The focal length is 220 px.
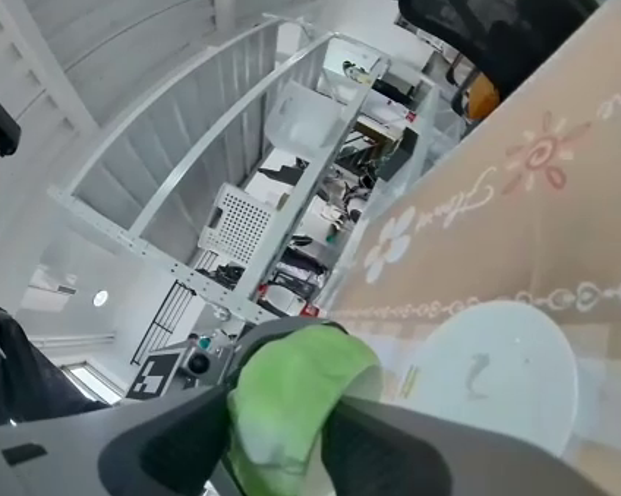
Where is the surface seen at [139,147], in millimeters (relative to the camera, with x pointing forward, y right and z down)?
(863, -802, -528)

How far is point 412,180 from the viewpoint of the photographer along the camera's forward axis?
909mm

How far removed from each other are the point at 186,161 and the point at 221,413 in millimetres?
851

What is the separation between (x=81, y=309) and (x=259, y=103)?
21.088 ft

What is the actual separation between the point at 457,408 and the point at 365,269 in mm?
389

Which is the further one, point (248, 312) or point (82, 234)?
point (82, 234)

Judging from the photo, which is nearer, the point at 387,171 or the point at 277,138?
the point at 277,138

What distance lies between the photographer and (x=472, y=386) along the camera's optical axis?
126 millimetres

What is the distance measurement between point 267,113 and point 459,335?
1376mm

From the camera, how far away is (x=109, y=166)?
2.376ft

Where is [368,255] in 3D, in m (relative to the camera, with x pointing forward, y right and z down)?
(0.545, 0.142, 0.016)

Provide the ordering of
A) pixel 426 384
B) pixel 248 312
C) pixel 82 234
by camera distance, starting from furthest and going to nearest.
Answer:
1. pixel 82 234
2. pixel 248 312
3. pixel 426 384

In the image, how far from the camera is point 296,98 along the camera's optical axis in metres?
0.823

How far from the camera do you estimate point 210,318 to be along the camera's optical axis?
18.815ft

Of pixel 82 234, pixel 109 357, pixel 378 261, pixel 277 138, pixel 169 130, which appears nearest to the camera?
pixel 378 261

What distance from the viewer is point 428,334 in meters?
0.211

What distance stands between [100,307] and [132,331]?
3.894 ft

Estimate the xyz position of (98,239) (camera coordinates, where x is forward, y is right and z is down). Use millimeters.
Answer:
(3829, -4876, -392)

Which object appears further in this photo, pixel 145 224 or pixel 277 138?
pixel 277 138

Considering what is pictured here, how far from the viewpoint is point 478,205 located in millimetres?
243

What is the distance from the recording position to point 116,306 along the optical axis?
4.788 metres

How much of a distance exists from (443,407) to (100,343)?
7.545 metres

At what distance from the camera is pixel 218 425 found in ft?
0.226
